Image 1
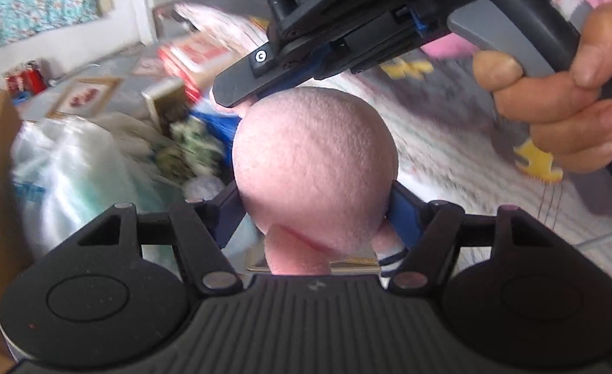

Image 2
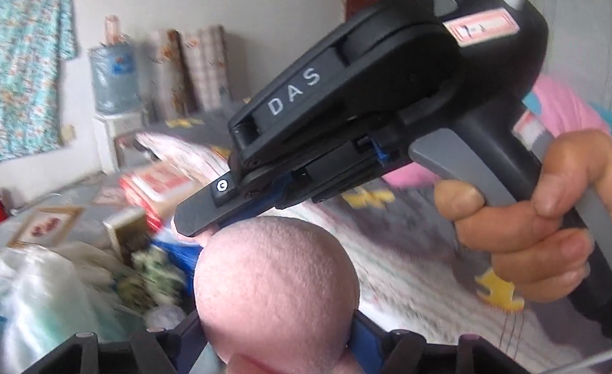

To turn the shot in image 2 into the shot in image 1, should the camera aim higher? no
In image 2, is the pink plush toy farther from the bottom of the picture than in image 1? no
